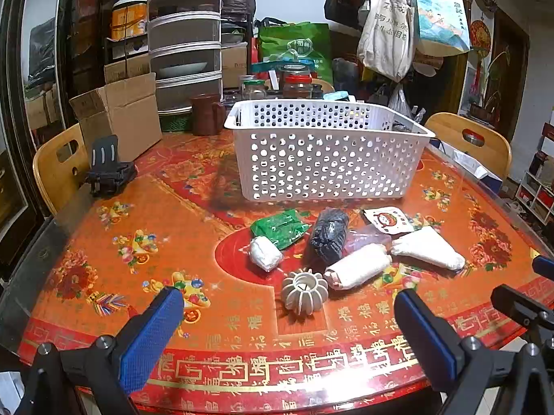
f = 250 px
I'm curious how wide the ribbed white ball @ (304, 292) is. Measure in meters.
0.042 meters
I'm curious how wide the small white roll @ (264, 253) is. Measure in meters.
0.039 meters
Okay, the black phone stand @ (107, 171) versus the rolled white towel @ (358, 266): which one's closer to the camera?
the rolled white towel
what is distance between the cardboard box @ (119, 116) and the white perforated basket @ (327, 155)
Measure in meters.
0.460 meters
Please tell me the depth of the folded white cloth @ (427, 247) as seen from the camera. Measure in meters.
0.270 meters
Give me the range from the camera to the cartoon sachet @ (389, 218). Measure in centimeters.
33.6 centimeters
